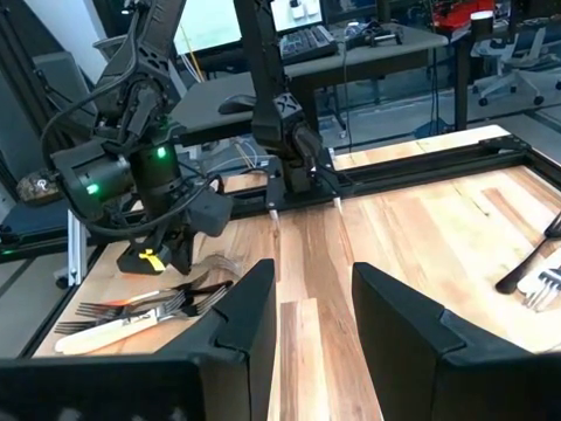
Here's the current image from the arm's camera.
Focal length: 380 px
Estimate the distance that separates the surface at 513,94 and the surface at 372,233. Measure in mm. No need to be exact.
3352 mm
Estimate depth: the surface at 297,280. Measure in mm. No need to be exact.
489 mm
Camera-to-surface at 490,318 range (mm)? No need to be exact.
372 mm
